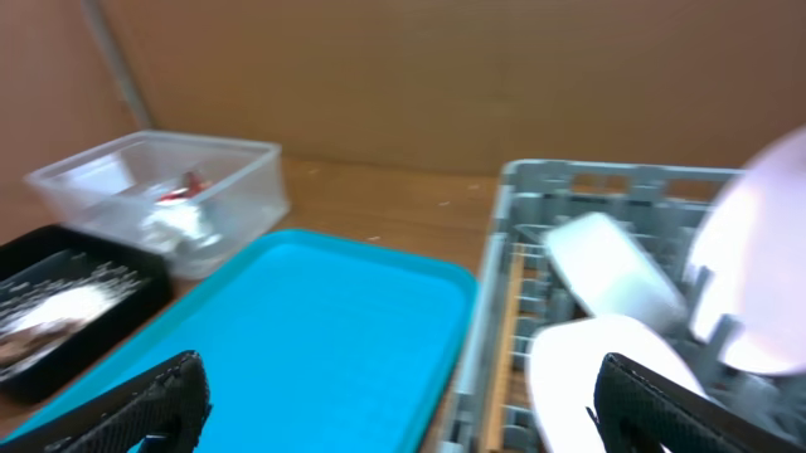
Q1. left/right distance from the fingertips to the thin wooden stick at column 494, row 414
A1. 2.7 inches right

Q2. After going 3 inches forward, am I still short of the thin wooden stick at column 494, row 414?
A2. yes

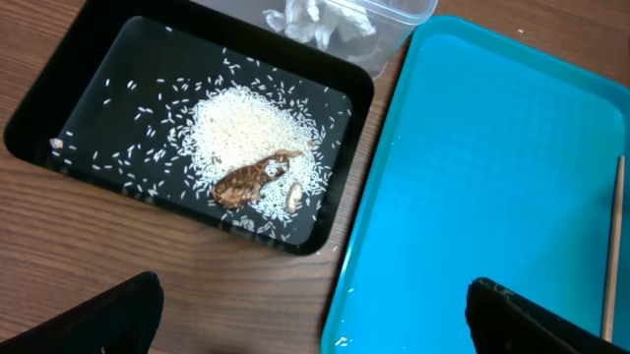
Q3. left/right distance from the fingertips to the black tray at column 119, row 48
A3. 7.6 inches left

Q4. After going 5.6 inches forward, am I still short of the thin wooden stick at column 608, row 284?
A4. yes

